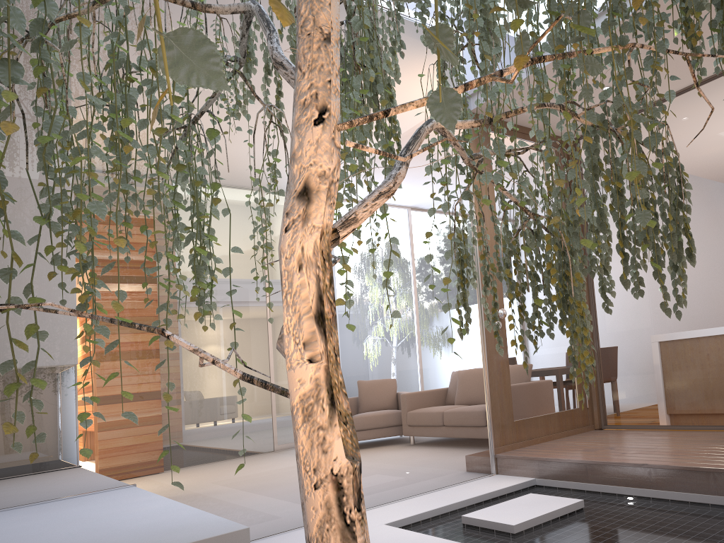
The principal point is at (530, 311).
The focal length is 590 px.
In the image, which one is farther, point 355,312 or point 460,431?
point 460,431

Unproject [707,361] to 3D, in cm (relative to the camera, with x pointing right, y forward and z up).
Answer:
(126, 420, -35)

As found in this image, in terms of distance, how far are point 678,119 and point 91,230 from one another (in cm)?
390

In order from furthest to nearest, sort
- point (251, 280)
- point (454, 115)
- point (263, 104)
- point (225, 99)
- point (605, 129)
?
point (251, 280)
point (263, 104)
point (225, 99)
point (605, 129)
point (454, 115)

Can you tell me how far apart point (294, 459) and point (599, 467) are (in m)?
1.69

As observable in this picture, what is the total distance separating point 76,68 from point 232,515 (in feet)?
7.28

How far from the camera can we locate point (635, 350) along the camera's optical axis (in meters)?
4.63

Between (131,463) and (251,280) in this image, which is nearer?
(131,463)

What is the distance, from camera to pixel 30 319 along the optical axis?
2.49 metres

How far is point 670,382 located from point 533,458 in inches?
48.9

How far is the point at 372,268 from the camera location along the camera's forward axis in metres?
3.63

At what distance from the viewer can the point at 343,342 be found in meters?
3.45

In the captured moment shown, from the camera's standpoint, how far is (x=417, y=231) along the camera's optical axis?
3893mm

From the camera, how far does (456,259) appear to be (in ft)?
6.52

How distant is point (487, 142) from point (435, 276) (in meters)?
1.16

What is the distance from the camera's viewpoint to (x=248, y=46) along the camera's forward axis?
1.85 metres

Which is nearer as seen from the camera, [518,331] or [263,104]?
[263,104]

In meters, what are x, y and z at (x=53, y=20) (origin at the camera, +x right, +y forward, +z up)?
(-1.00, 1.23, 0.61)

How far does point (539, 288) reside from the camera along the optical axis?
171 centimetres

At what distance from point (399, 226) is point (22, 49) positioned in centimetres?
278

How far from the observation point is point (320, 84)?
3.16 ft

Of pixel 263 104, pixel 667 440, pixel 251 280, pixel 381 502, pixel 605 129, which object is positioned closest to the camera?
pixel 605 129

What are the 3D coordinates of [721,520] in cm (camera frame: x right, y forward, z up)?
(88, 267, -94)
